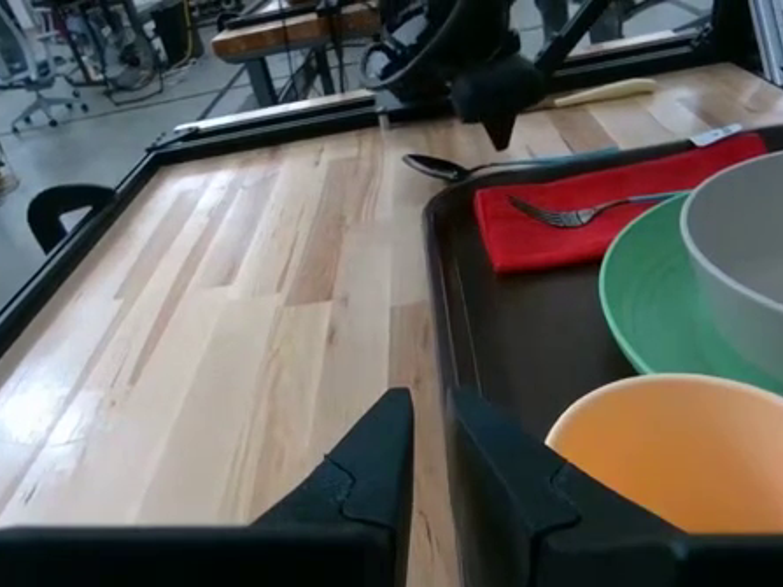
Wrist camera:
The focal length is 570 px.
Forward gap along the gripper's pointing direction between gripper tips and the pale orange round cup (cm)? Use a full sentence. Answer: The forward offset of the pale orange round cup from the gripper's fingertips along the approach axis is 6.5 cm.
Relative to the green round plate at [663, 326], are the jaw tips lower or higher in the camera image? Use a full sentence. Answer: The jaw tips are lower in the camera image.
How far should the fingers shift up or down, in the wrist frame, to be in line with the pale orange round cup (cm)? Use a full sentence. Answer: The gripper's vertical error to the pale orange round cup, expressed in its own frame, is 4.7 cm down.
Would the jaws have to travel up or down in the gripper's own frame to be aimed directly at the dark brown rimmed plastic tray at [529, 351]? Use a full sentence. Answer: To aim directly at the dark brown rimmed plastic tray at [529, 351], the end effector must shift, in its own frame, down.
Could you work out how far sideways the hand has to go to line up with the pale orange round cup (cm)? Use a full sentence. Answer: Relative to the jaws, the side-to-side position of the pale orange round cup is 9.3 cm right.
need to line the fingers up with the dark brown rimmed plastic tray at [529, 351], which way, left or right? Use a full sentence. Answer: To line up with the dark brown rimmed plastic tray, the gripper must shift right.
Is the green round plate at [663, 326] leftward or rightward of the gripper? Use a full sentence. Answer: Relative to my fingers, the green round plate is on my right.
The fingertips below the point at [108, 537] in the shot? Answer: No.
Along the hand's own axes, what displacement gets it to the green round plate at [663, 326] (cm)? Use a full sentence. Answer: Using the gripper's own axes, the move from the fingertips to the green round plate at [663, 326] is 14.4 cm right, 5.5 cm down and 19.7 cm forward.
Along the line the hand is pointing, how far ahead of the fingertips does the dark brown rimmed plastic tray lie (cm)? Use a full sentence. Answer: Depth-wise, along the approach, the dark brown rimmed plastic tray lies in front of the fingers by 21.9 cm.
